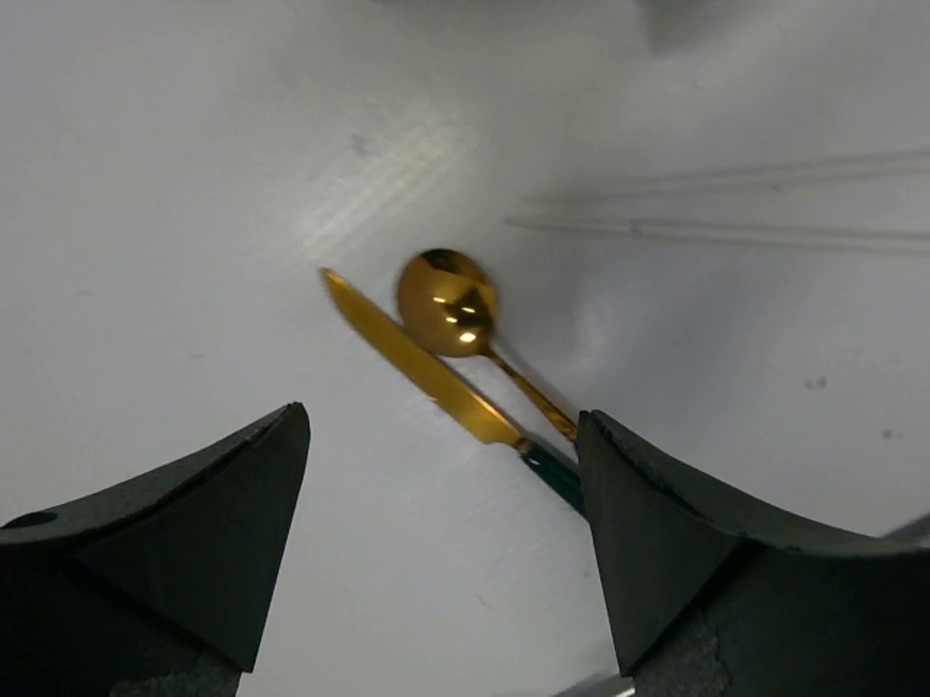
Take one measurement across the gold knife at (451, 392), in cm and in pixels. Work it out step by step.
Real size ~ 1.7 cm
Endpoints: (440, 407), (463, 379)
Size in pixels = sqrt((463 - 440)**2 + (407 - 379)**2) = 36 px
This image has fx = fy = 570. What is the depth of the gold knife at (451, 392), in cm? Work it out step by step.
Distance = focal length * real size / size in pixels = 570 * 1.7 / 36 = 26.9 cm
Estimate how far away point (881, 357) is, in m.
0.23
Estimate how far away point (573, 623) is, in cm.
28.5
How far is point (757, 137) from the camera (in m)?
0.21
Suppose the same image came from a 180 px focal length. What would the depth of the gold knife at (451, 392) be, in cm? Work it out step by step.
Distance = focal length * real size / size in pixels = 180 * 1.7 / 36 = 8.5 cm
